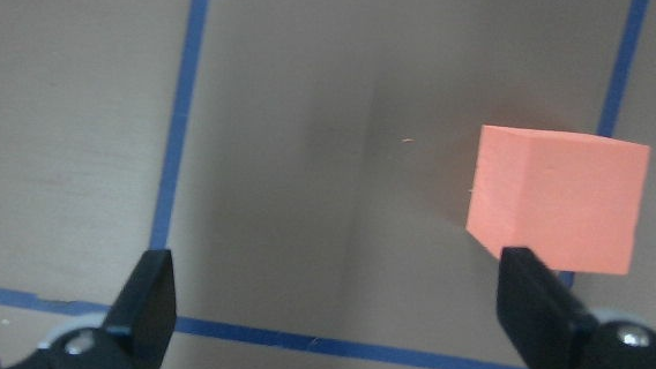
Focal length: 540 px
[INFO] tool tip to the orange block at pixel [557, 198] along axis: 10 centimetres.
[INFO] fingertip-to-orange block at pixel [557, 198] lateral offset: Right: 11 centimetres.
